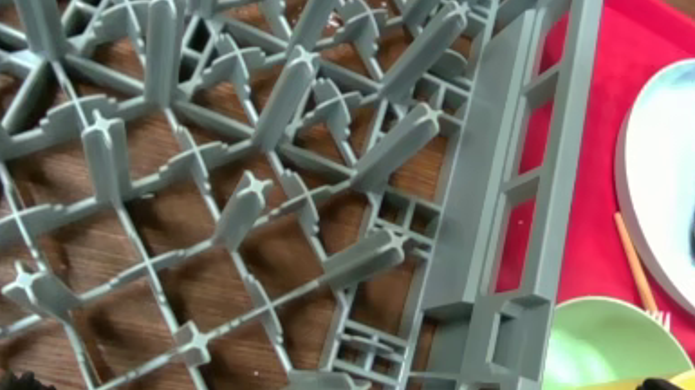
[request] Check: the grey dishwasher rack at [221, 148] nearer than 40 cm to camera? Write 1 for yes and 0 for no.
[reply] 1
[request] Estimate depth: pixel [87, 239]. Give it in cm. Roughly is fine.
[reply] Maybe 26 cm.
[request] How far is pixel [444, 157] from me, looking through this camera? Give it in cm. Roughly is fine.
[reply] 32 cm.
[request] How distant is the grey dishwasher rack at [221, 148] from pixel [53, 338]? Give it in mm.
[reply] Best guess: 107 mm.
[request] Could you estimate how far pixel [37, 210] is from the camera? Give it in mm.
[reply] About 227 mm.
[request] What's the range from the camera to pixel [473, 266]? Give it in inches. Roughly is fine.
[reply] Maybe 10 in.
